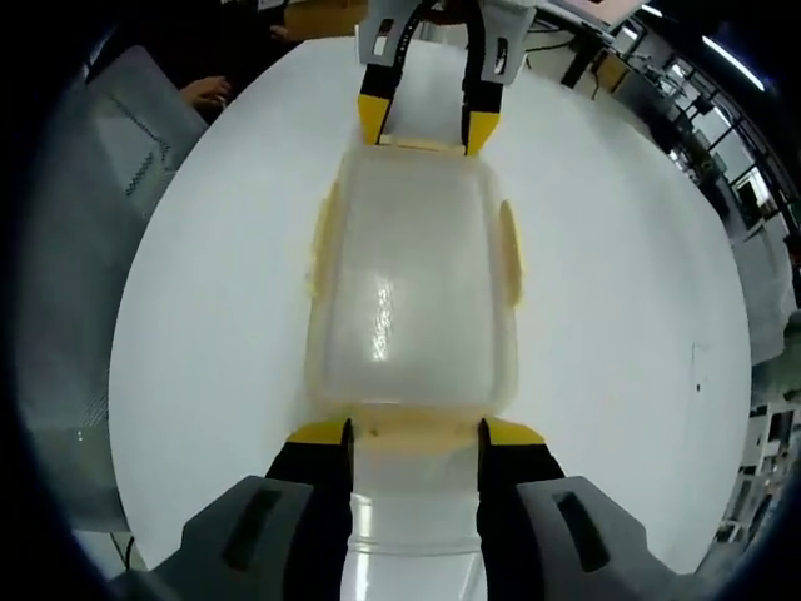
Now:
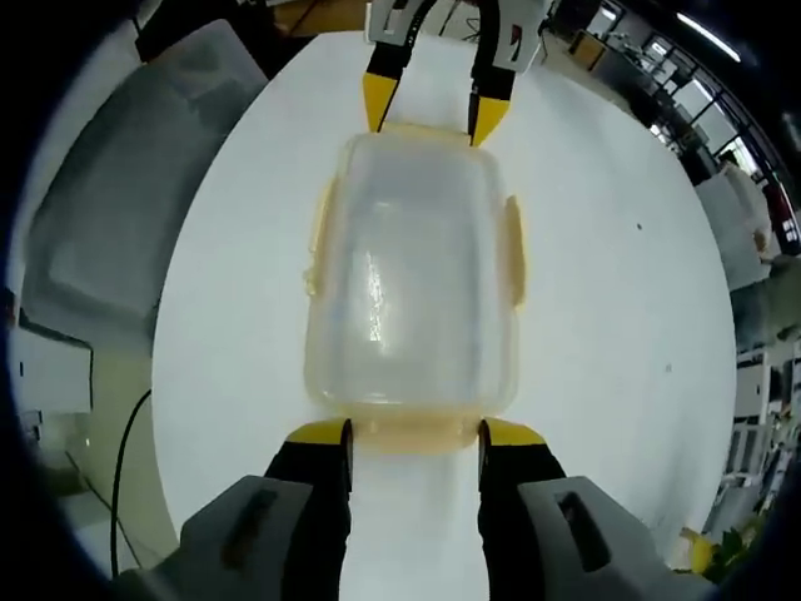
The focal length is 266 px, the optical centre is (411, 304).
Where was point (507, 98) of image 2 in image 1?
moved
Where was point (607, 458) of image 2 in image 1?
out of view
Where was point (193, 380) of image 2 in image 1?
out of view
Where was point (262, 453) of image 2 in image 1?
out of view
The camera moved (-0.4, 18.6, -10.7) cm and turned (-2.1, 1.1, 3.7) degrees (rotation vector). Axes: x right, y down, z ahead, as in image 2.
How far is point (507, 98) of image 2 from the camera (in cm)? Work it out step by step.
Same point in image 1: it moved, so can't triangulate
Estimated depth ≈ 12.1 cm
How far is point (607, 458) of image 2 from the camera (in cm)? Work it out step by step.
Same point in image 1: out of view, so can't triangulate
Estimated depth ≈ 18.7 cm
